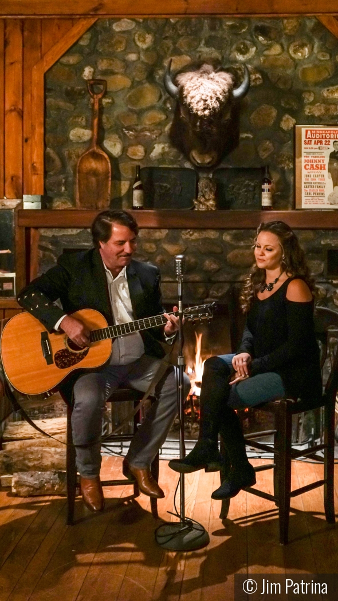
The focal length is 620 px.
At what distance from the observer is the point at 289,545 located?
254cm

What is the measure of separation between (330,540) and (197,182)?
7.70 ft

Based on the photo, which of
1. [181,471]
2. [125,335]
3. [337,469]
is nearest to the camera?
[181,471]

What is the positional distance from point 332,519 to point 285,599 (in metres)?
0.73

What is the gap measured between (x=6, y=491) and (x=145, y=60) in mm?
2762

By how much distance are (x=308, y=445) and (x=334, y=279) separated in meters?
1.05

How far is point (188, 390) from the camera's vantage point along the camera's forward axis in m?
2.93

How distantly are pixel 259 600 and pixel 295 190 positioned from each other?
2.62m

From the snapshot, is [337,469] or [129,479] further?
[337,469]

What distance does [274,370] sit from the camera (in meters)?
2.73

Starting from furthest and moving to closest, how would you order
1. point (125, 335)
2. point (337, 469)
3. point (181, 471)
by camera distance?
point (337, 469), point (125, 335), point (181, 471)

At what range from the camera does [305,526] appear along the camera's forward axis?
274 centimetres

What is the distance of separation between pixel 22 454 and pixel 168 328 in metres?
1.07

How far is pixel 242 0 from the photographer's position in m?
3.95

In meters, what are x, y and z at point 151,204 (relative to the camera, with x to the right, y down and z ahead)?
(-0.11, -0.63, 4.08)

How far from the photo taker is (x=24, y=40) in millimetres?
4090

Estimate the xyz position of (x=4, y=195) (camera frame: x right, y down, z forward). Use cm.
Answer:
(-109, -70, 416)

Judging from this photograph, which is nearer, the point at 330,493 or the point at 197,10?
the point at 330,493

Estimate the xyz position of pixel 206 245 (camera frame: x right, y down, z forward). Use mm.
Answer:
(240, -353, 3980)

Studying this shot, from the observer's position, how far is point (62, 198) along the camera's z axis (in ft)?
13.5

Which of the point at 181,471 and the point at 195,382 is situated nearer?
the point at 181,471

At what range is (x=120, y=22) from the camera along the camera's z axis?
4047 millimetres

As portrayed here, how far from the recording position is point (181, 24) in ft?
13.2
